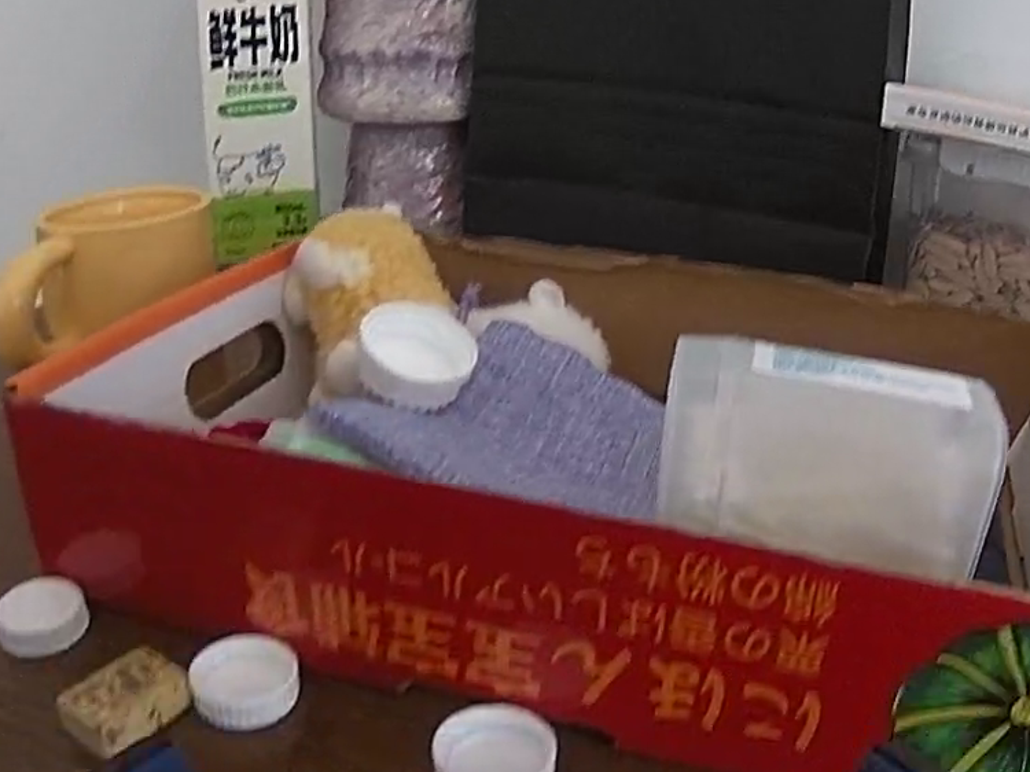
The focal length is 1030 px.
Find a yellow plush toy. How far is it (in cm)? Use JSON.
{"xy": [359, 263], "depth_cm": 37.9}
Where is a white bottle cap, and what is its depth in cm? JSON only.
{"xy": [496, 753], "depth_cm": 24.4}
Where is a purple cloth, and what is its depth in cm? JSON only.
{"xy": [541, 425], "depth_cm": 35.9}
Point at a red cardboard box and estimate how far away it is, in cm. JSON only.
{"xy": [717, 654], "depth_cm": 23.1}
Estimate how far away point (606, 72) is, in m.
0.562
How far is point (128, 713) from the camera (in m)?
0.247
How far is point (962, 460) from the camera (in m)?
0.226
